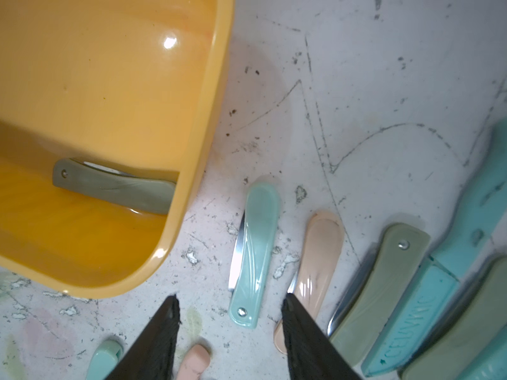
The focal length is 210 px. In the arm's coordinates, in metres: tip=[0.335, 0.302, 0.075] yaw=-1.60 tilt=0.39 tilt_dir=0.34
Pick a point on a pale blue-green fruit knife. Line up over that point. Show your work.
Pale blue-green fruit knife: at (254, 242)
Spot straight below the gripper: (239, 258)
Offset right in the image ≈ 0.010 m
Offset up in the image ≈ 0.012 m
Image right, in the arm's axes = (cos(yaw), sin(yaw)) = (cos(-1.60), sin(-1.60)) = (-0.029, -1.000)
Image up, in the arm's axes = (-sin(yaw), cos(yaw)) = (1.000, -0.029)
Move = offset right × image right + offset up × image up = 0.010 × (-0.029, -1.000) + 0.012 × (1.000, -0.029) = (0.012, -0.010) m
Target = tip + move = (0.335, 0.302) + (0.012, -0.010) = (0.347, 0.292) m
Length of the move = √(0.012² + (-0.010)²) = 0.016 m
Already lined up (within 0.02 m)? 0.016 < 0.02, so yes
